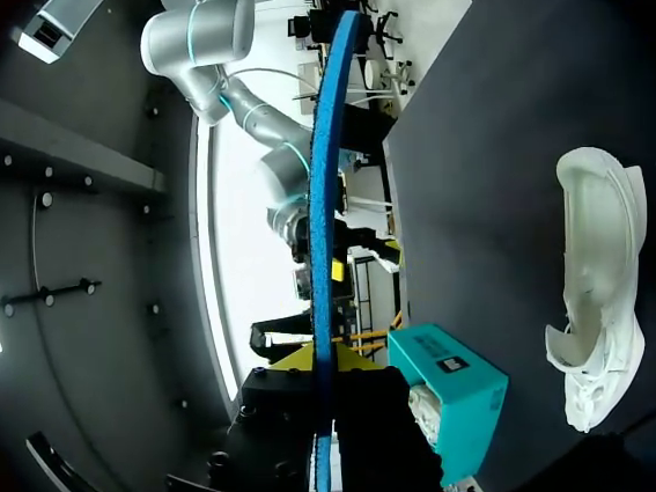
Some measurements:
Depth estimate for the spot at pixel (x=463, y=377), please. Roughly is fine. Answer: Approx. 0.3 m.
Give me the depth of the spot at pixel (x=170, y=226). Roughly is fine. Answer: Approx. 2.7 m.
From where this photo was taken, how far away is the spot at pixel (x=238, y=251)? Roughly is fine. Answer: Approx. 3.1 m.
Please tell me the depth of the spot at pixel (x=208, y=148) as seen from the camera. Roughly is fine. Answer: Approx. 3.1 m.
Is the camera more than 0.04 m away from the blue insole at (x=326, y=234)? Answer: Yes.
Which is at a greater distance from the camera, the spot at pixel (x=505, y=371) or the spot at pixel (x=214, y=427)? Answer: The spot at pixel (x=214, y=427).
Measure the straight-line distance from the blue insole at (x=326, y=234) to the spot at pixel (x=463, y=377). Roughly is fine. Answer: Approx. 0.4 m.
